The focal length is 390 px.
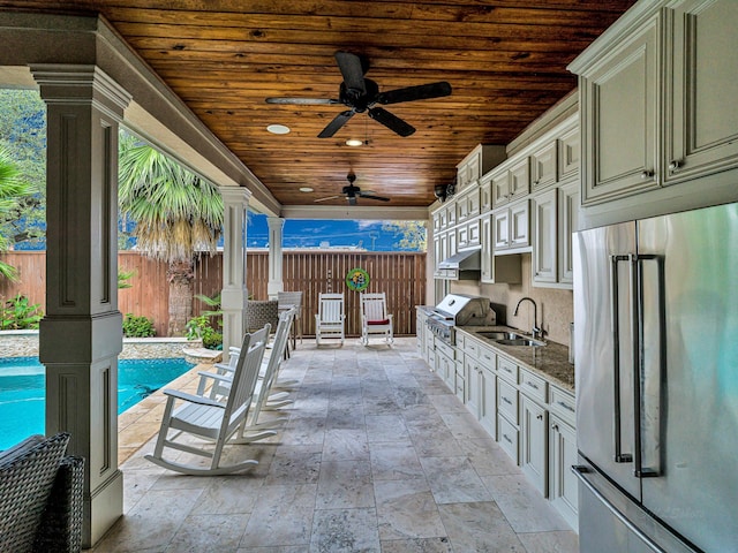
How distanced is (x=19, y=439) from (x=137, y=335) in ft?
11.6

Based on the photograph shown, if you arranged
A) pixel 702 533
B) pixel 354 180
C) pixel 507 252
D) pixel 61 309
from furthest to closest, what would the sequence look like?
pixel 354 180 → pixel 507 252 → pixel 61 309 → pixel 702 533

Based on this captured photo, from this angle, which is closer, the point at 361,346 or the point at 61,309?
the point at 61,309

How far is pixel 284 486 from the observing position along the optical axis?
7.95ft

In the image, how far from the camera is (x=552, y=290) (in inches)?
122

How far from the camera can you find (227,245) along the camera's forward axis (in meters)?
4.77

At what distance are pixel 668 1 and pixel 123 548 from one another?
3.14m

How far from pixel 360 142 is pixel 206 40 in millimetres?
1896

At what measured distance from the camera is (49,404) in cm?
185

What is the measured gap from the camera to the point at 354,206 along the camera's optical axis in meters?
7.39

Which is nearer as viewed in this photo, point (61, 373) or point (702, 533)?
point (702, 533)

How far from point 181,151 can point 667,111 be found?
3.25m

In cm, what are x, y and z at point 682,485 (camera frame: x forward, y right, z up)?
(116, 93, -62)

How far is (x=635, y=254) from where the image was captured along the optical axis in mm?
1342

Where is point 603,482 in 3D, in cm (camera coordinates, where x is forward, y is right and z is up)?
(152, 91, -80)

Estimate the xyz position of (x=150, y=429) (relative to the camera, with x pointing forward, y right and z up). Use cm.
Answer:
(326, -182, -127)

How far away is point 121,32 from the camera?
6.67 feet

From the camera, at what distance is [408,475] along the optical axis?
2.55 metres

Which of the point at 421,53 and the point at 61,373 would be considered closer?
the point at 61,373

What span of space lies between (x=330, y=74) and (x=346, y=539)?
2.69 m

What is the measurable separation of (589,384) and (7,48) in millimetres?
3078

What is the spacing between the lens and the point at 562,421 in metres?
2.02

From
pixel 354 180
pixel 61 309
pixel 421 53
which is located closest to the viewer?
pixel 61 309
